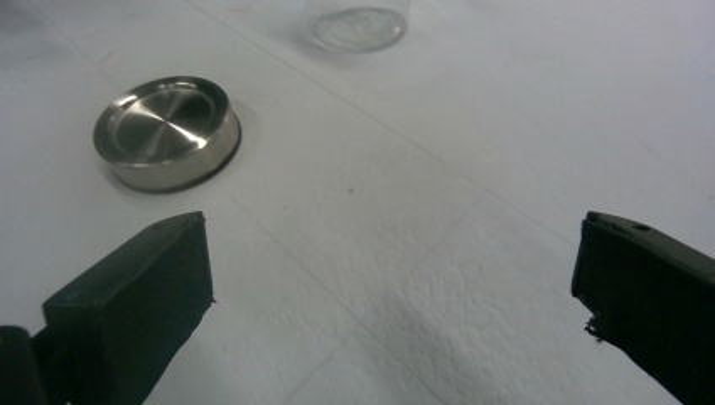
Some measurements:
When you look at this picture and think about how far things are from the camera, which would you say is nearer, the point at (442, 363) or the point at (81, 167)?
1. the point at (442, 363) 2. the point at (81, 167)
1. the point at (442, 363)
When you look at this picture and think about how far things are from the camera, which would you say is nearer, the point at (415, 230) or the point at (373, 48)?
1. the point at (373, 48) 2. the point at (415, 230)
2. the point at (415, 230)
When you look at this picture and think about how far things are from the camera, which would you say is nearer, the point at (663, 91) or the point at (135, 117)?
1. the point at (135, 117) 2. the point at (663, 91)
1. the point at (135, 117)
depth of the point at (545, 139)
1. 13.4 cm 2. 8.6 cm 3. 20.9 cm
3. 20.9 cm
Find the real distance, not the image one, between the point at (442, 363) and the point at (545, 139).
1. 110.4 cm 2. 27.9 cm 3. 14.0 cm 4. 55.5 cm
3. 14.0 cm
What's the straight distance from the point at (135, 117) over to the point at (415, 230)?
1. 16.2 cm 2. 151.0 cm 3. 34.0 cm 4. 71.7 cm
1. 16.2 cm
